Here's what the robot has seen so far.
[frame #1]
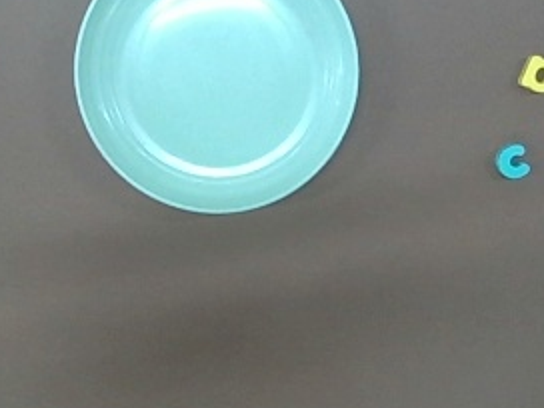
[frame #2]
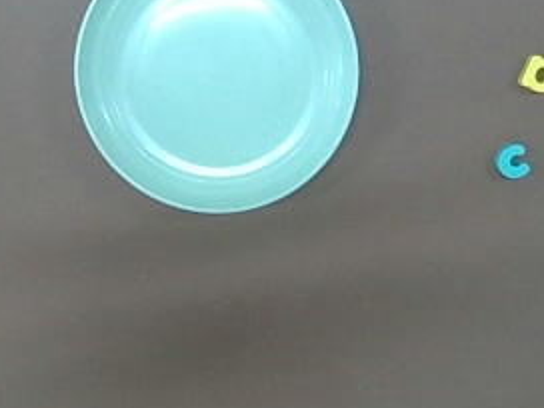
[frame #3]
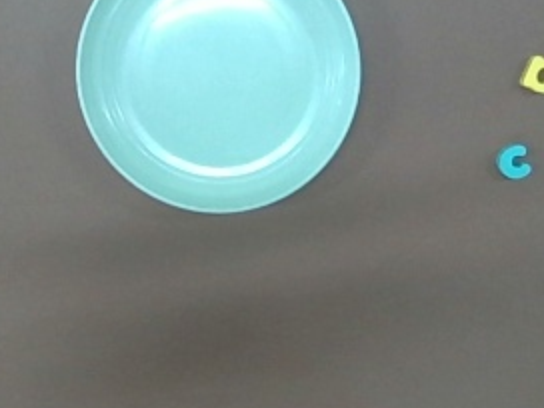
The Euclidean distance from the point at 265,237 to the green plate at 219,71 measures 13 centimetres.
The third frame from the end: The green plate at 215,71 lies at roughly 55 centimetres from the camera.
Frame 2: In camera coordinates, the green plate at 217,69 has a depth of 55 centimetres.
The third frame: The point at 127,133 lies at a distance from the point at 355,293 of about 21 centimetres.
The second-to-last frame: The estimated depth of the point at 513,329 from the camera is 61 centimetres.
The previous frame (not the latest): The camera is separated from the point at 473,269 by 60 centimetres.
